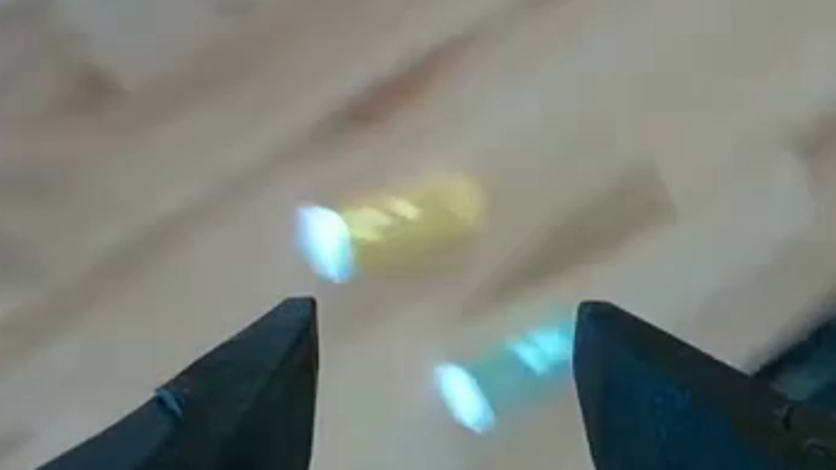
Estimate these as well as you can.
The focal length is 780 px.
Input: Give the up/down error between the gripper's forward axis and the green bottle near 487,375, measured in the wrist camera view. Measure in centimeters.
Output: 13.6 cm down
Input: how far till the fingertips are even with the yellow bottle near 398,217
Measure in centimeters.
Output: 19.7 cm
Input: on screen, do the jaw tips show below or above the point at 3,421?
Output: above
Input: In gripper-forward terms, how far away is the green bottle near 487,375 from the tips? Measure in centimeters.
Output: 20.4 cm
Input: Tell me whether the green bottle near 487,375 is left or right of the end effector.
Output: right
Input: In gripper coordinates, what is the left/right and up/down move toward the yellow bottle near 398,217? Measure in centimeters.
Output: 0.8 cm left; 5.7 cm down
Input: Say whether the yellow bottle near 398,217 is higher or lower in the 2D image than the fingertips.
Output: higher
